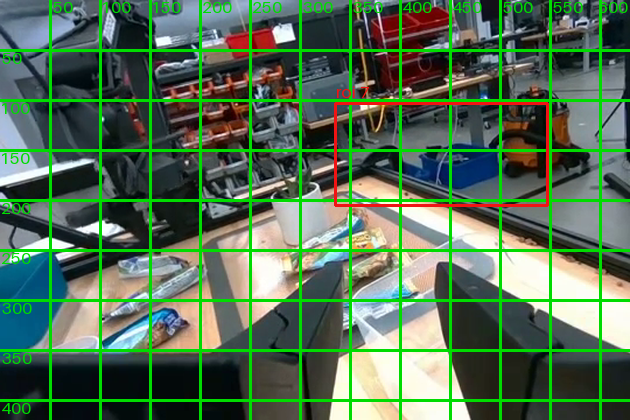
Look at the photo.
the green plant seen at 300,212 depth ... 54.6 cm.
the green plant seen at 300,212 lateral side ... Left.
